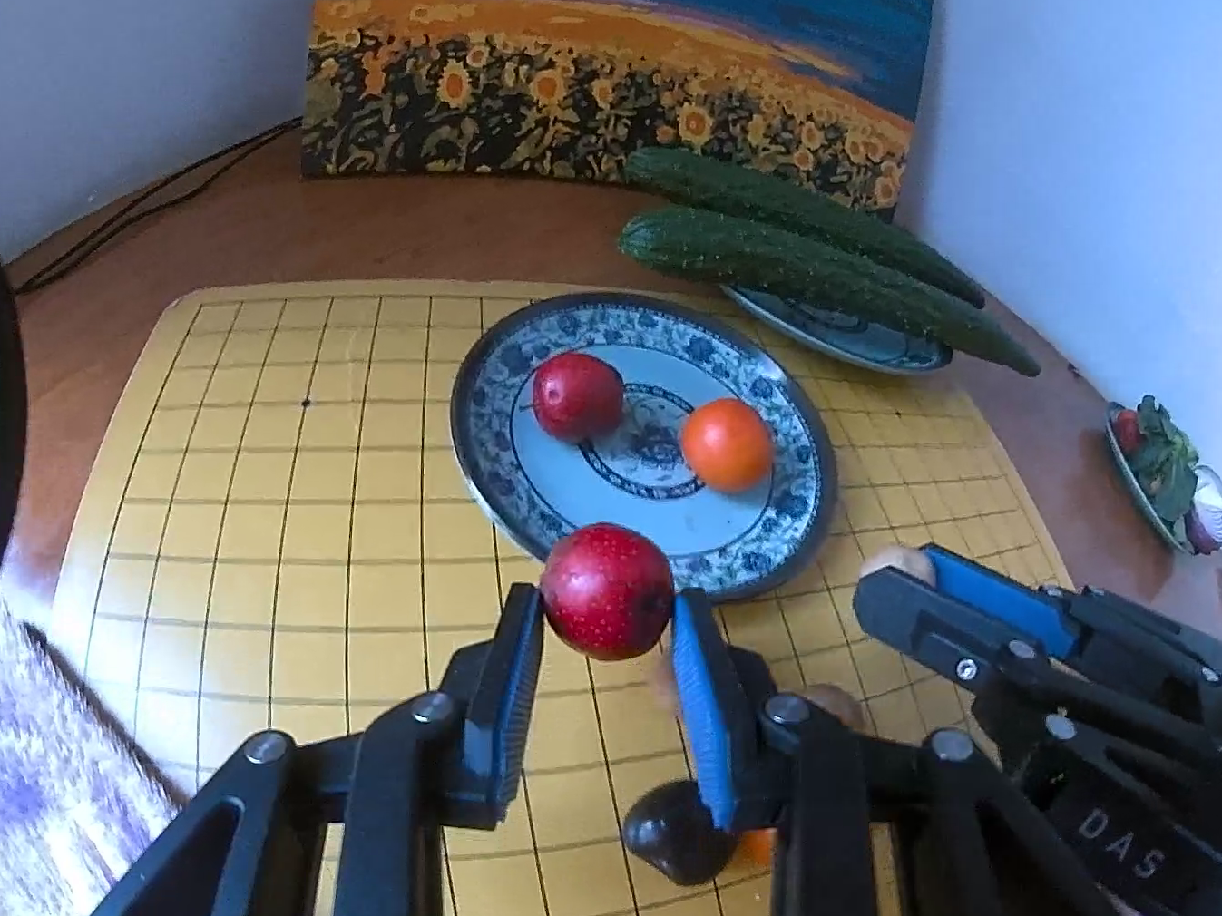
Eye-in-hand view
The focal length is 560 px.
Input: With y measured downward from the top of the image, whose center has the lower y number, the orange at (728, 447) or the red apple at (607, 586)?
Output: the orange
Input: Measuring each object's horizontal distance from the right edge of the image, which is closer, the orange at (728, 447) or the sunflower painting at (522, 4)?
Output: the orange
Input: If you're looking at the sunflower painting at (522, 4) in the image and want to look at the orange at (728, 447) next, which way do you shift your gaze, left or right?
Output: right
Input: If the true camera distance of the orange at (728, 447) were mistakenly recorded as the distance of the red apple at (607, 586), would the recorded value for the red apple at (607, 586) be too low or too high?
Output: too high
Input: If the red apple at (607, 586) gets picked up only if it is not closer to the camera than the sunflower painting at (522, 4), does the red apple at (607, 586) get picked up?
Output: no
